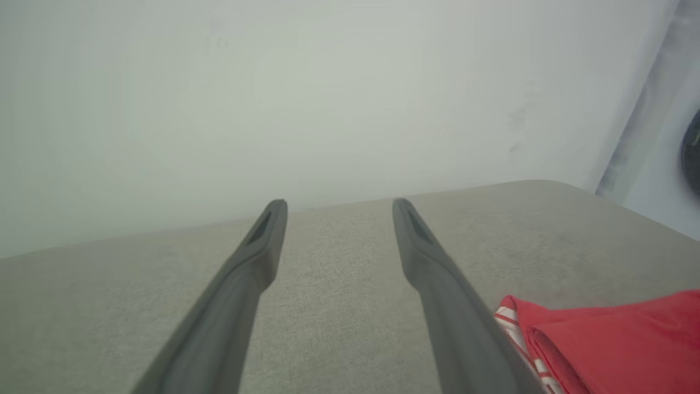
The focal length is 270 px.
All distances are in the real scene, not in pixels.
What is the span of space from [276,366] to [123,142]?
0.48 m

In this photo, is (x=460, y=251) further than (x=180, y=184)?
No

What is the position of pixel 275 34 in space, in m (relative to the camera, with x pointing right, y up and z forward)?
(-0.127, 0.269, 0.473)

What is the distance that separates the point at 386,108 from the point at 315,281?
42.7 centimetres

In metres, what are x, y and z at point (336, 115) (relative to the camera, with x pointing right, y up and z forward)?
(-0.025, 0.150, 0.566)

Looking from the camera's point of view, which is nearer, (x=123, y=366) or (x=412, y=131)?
(x=123, y=366)

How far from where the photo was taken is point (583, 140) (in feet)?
2.77

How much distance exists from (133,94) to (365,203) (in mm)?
436

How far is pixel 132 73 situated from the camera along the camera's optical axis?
0.43m

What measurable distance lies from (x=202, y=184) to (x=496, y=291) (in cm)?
53.5

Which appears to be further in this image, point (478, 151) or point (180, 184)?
point (478, 151)

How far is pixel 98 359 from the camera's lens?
0.690 ft

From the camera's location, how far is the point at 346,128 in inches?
23.07

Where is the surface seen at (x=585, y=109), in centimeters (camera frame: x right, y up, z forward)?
(72.2, 23.1, 78.7)

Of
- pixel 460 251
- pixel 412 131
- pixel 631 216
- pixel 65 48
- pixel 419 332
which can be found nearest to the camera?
pixel 419 332

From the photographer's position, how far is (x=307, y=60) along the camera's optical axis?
0.51 metres

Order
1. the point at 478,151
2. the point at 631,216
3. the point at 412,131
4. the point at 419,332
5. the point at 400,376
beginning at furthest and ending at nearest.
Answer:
the point at 478,151 → the point at 412,131 → the point at 631,216 → the point at 419,332 → the point at 400,376

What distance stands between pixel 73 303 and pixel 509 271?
477mm

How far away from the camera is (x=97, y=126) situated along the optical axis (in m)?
0.45

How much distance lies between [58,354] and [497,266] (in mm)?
443

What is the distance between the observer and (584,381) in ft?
0.61

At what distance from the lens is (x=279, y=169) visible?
57.7 cm

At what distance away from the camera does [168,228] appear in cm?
55.7
